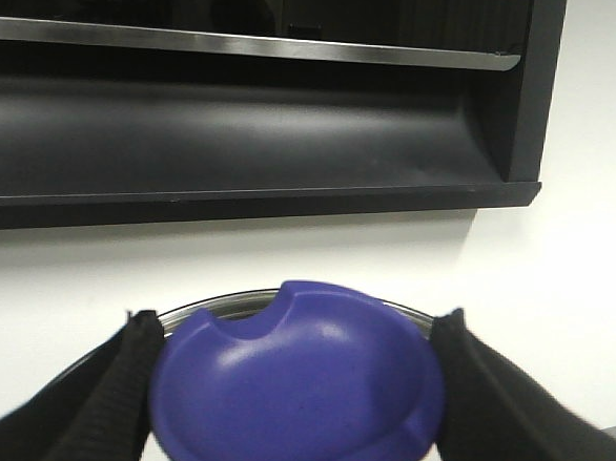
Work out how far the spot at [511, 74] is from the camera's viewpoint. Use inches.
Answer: Close to 18.0 in.
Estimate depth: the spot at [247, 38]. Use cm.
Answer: Looks like 36.3 cm.
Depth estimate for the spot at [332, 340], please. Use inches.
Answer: It's about 4.0 in away.
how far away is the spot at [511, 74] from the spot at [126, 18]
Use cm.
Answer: The distance is about 32.3 cm.
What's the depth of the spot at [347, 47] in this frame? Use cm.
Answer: Maybe 39.6 cm.
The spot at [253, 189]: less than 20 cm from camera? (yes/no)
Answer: no
